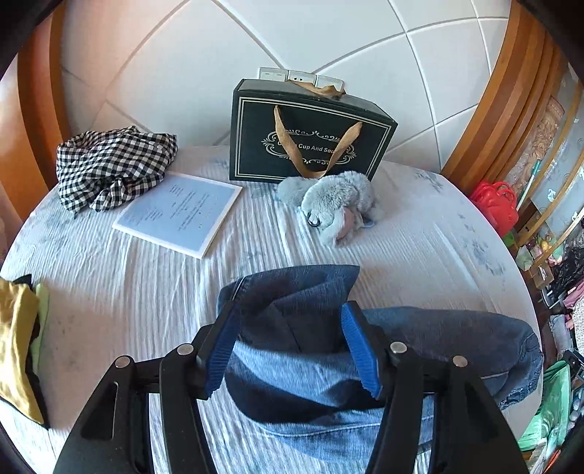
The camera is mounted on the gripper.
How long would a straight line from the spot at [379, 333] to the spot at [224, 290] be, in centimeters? 19.8 centimeters
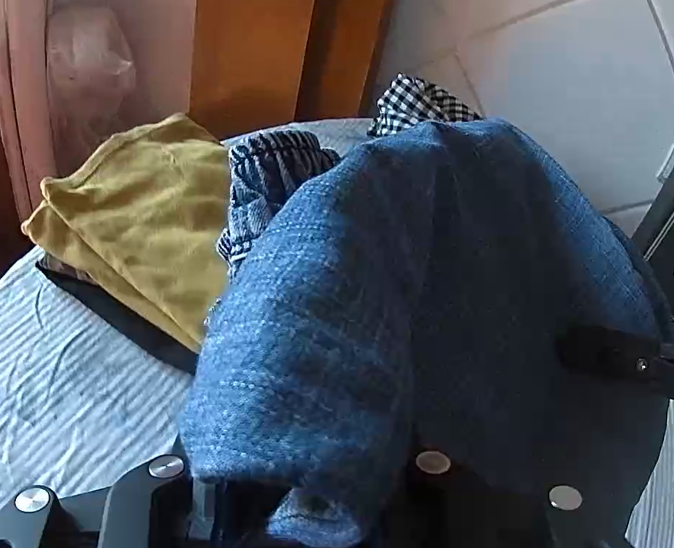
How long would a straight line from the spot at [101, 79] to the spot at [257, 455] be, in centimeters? 125.5 centimeters
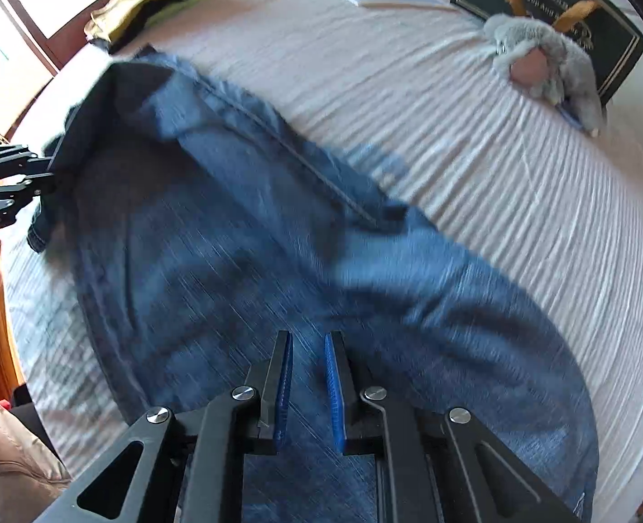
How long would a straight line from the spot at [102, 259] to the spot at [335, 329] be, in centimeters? 17.3 centimeters
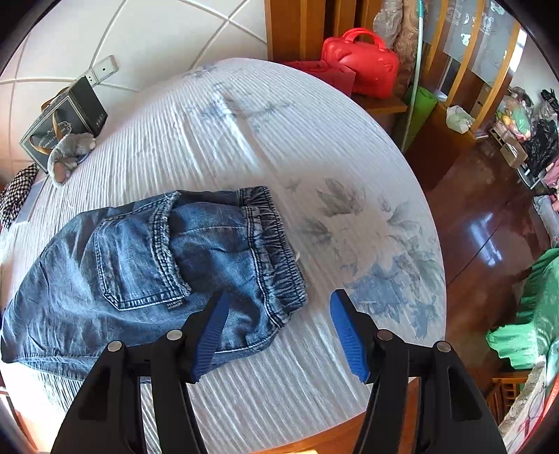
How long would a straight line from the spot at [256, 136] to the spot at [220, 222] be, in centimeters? 20.3 centimeters
